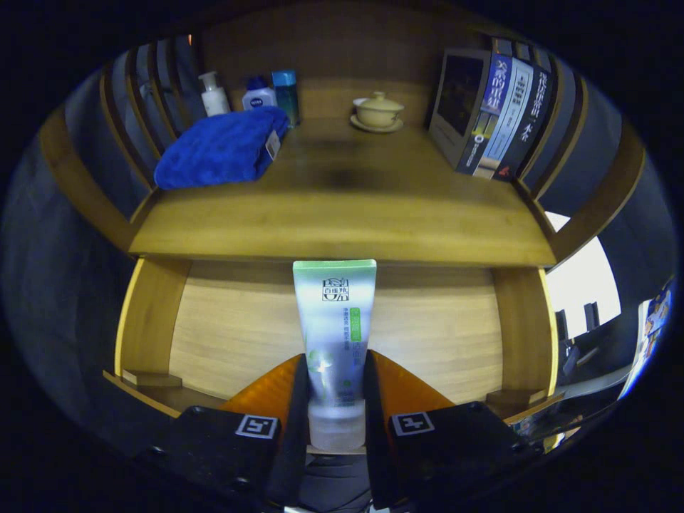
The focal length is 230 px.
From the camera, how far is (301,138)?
1.067 feet

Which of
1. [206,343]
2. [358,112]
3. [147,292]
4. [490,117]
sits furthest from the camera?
[358,112]

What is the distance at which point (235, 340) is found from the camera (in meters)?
0.259

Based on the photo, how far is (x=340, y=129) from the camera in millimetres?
347

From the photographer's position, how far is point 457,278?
30.7 centimetres

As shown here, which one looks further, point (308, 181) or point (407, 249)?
point (308, 181)

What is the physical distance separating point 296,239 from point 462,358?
0.267 m

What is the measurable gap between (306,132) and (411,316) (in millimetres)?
366

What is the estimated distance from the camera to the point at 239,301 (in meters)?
0.285

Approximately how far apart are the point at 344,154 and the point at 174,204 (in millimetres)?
240

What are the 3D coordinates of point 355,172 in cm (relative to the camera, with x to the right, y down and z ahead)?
(1.7, -11.7, 26.8)

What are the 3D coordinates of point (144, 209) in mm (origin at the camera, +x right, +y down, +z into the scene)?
(-261, -77, 221)

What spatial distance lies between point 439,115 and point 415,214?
0.244 metres

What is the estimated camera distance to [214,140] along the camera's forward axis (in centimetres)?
23.5

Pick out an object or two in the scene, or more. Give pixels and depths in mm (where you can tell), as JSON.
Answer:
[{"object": "cream lidded cup", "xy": [377, 110], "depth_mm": 292}, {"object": "blue-and-white bottle", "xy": [259, 95]}, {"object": "open drawer", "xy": [230, 335], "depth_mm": 262}, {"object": "tube", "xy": [335, 335]}, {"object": "white pump bottle", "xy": [214, 92]}, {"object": "folded blue towel", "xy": [219, 148], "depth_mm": 225}]

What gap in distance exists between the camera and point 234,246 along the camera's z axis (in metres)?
0.205

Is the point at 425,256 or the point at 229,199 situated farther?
the point at 229,199

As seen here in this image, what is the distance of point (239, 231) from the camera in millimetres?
215
